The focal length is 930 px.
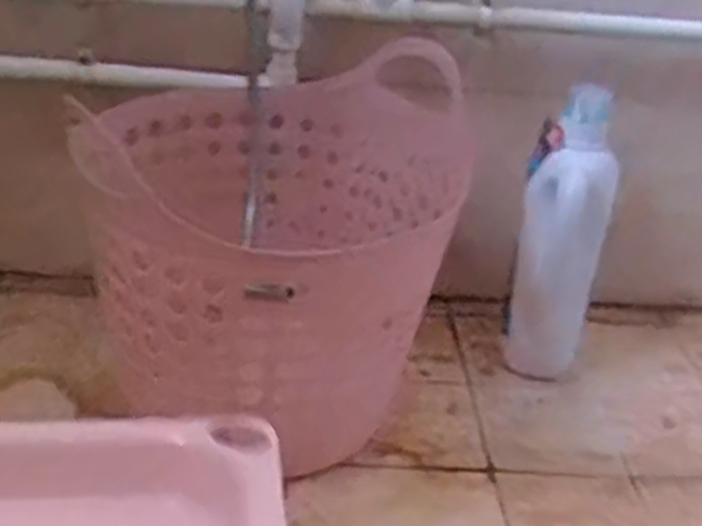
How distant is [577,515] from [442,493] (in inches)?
5.40

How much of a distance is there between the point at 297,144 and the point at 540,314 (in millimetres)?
347

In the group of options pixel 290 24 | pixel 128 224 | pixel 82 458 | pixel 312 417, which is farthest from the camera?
pixel 290 24

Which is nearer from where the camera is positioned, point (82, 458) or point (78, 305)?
point (82, 458)

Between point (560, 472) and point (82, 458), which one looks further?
point (560, 472)

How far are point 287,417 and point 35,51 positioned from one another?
498 millimetres

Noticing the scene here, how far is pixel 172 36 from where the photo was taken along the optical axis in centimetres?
100.1

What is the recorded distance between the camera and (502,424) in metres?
1.05

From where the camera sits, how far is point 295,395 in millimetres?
910

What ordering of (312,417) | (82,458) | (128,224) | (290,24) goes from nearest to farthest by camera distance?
(82,458)
(128,224)
(312,417)
(290,24)

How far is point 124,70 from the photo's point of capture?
104.0cm

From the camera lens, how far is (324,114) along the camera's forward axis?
1.06 m

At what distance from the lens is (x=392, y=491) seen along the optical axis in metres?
0.94

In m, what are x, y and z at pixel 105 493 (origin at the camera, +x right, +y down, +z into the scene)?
(-0.111, 0.104, 0.418)

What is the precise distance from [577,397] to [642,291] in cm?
26.8

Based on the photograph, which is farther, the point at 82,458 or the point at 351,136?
the point at 351,136

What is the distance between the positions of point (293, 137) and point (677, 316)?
56.8 cm

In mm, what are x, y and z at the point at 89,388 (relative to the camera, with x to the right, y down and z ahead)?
(-293, 141, 1034)

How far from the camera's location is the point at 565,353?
3.608 feet

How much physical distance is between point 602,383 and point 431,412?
0.691ft

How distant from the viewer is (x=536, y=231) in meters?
1.06

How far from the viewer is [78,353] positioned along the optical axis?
3.459ft

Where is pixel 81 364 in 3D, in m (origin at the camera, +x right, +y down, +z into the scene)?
(-0.306, 0.115, 1.046)
